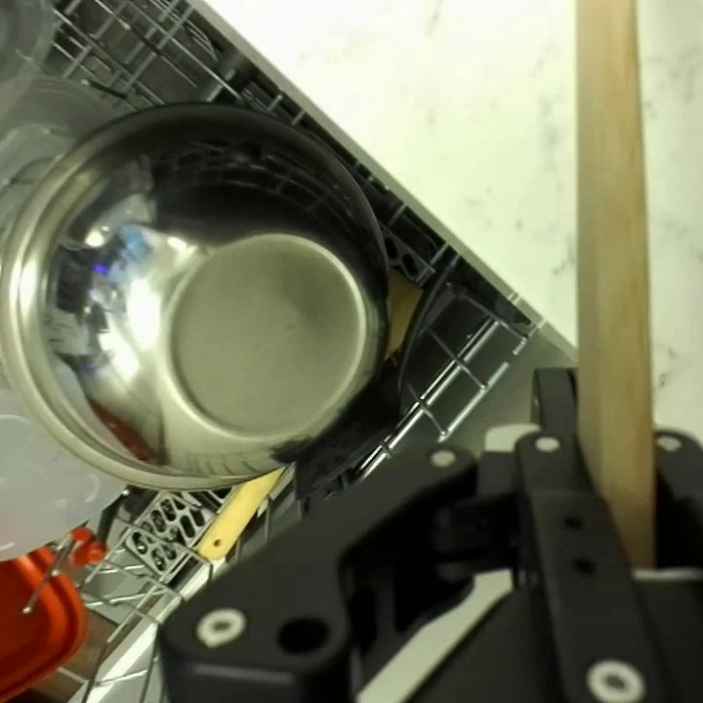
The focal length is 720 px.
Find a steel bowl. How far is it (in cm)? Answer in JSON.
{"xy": [189, 281], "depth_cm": 42.0}
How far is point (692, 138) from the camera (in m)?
0.236
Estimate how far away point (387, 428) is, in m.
0.528
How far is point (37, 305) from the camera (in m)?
0.456
